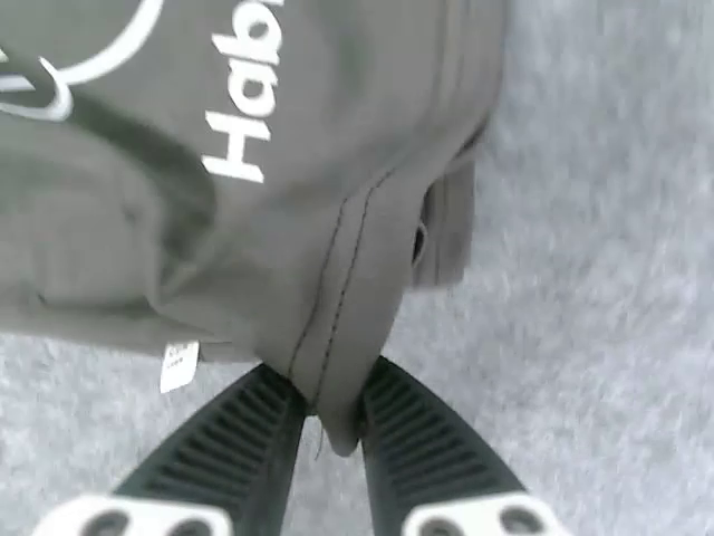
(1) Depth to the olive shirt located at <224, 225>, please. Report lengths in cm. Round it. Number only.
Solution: 16
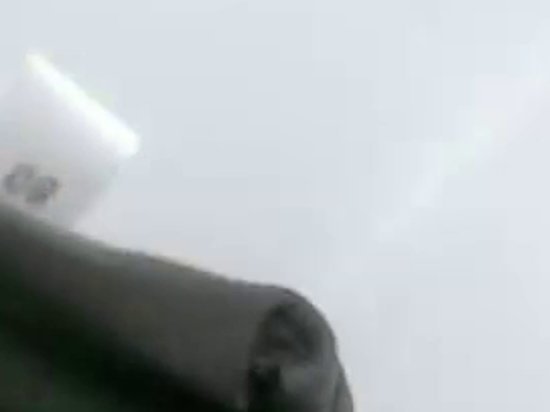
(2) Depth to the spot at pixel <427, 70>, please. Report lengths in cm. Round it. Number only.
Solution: 65
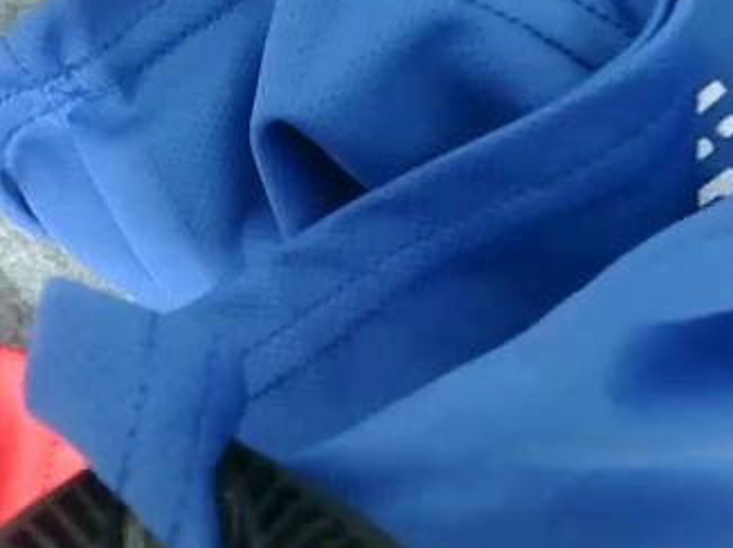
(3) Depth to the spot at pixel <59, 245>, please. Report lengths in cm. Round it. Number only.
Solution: 19
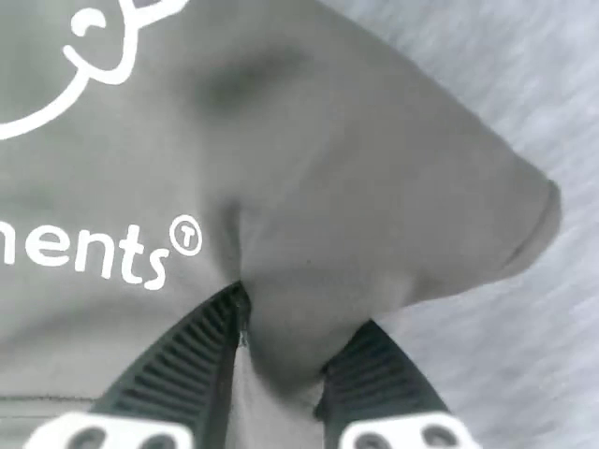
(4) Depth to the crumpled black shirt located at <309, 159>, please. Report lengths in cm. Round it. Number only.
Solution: 12
